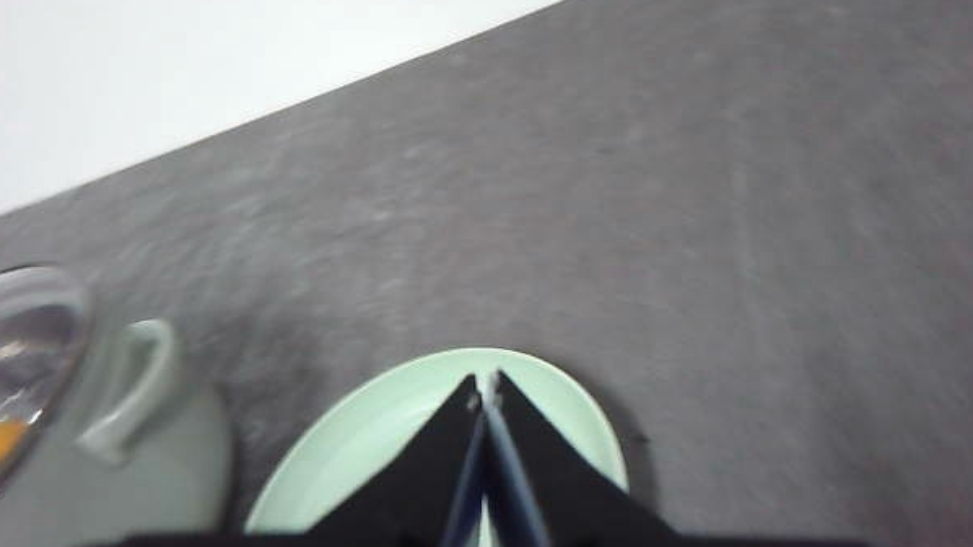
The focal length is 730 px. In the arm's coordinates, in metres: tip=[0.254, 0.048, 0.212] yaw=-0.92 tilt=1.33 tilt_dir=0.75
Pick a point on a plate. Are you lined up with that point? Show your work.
Plate: at (362, 456)
Spot straight below the gripper: below the image
Error right in the image ≈ -0.146 m
Error up in the image ≈ 0.168 m
Image right, in the arm's axes = (cos(yaw), sin(yaw)) = (cos(-0.92), sin(-0.92)) = (0.606, -0.796)
Image up, in the arm's axes = (-sin(yaw), cos(yaw)) = (0.796, 0.606)
Move = error right * image right + error up * image up = -0.146 * (0.606, -0.796) + 0.168 * (0.796, 0.606) = (0.045, 0.218) m
Target = tip + move = (0.254, 0.048) + (0.045, 0.218) = (0.299, 0.266) m
Length of the move = sqrt(0.045^2 + 0.218^2) = 0.223 m
Lined up (within 0.02 m)? 0.223 >= 0.02, so no
